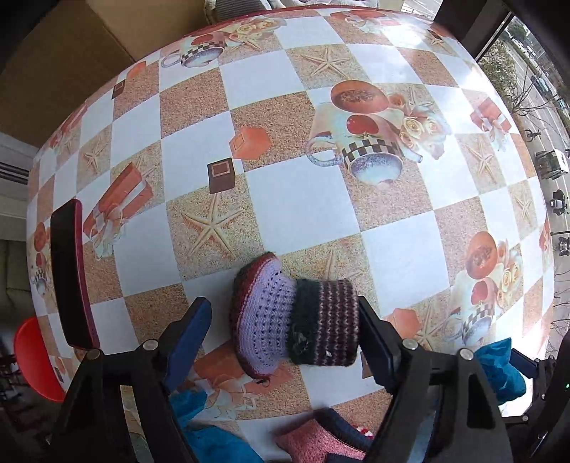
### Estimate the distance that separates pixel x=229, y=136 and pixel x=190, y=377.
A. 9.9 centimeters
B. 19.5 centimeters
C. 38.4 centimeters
B

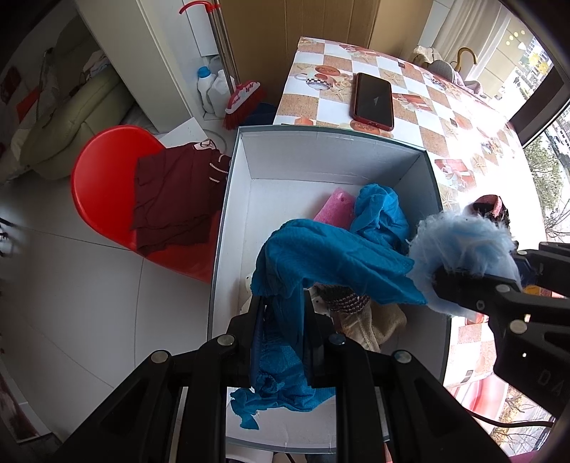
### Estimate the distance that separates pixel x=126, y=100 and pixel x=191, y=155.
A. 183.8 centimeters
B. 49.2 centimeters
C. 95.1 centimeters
C

